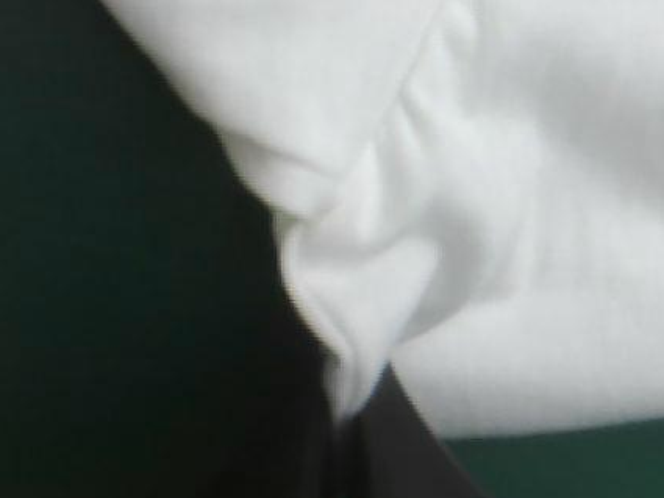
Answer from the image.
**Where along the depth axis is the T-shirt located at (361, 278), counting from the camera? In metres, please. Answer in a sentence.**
The T-shirt located at (361, 278) sits about 0.105 metres away.

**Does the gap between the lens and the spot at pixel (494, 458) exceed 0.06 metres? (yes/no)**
Yes.

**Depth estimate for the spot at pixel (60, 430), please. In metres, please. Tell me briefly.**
0.122 metres, roughly.

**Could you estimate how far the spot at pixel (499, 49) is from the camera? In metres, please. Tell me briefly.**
Roughly 0.105 metres from the viewpoint.

